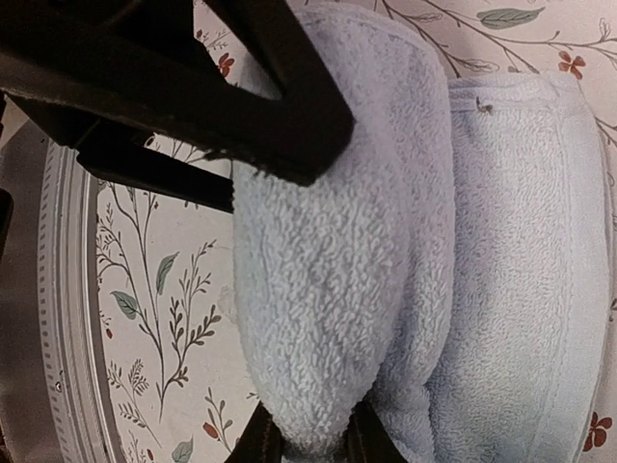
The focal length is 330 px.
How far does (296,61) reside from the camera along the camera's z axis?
5.9cm

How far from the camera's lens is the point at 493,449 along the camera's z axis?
90 mm

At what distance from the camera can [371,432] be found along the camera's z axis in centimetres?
6.2

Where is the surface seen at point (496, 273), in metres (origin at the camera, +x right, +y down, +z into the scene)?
(0.065, 0.015, 0.101)

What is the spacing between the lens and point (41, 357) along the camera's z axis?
24.5 centimetres

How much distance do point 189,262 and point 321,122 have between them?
127 mm

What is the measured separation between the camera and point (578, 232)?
0.088m

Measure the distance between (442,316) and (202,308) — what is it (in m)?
0.114

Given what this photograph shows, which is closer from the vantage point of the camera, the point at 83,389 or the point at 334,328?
the point at 334,328

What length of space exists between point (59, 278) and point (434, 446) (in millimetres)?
307

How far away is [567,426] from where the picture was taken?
3.08 inches

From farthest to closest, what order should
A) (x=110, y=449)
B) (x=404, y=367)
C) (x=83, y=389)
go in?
1. (x=83, y=389)
2. (x=110, y=449)
3. (x=404, y=367)

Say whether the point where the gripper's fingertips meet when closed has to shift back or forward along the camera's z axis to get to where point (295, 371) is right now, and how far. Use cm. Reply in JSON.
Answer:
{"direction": "back", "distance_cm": 2.8}

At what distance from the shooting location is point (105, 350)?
0.191 metres

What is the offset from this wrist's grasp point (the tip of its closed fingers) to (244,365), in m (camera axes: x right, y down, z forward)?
(-0.031, 0.010, 0.047)

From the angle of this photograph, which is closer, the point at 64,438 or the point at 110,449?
the point at 110,449

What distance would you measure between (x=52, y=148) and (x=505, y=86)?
414 millimetres

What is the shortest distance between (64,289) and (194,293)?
171 millimetres

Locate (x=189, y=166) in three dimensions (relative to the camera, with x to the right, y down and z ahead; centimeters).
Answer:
(-4.0, -2.1, 10.4)

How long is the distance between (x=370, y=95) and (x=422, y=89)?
0.089ft

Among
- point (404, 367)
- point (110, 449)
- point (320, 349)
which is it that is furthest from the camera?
point (110, 449)

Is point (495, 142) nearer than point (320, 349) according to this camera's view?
No

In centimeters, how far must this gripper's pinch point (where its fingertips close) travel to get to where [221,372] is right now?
7.1

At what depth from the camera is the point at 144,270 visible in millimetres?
180

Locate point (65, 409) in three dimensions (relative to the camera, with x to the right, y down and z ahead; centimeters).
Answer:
(-23.0, 16.9, 21.6)

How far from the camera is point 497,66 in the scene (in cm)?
11.0

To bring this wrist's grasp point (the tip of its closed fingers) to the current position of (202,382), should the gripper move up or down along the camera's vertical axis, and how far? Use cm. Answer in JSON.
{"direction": "down", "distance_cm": 2.6}
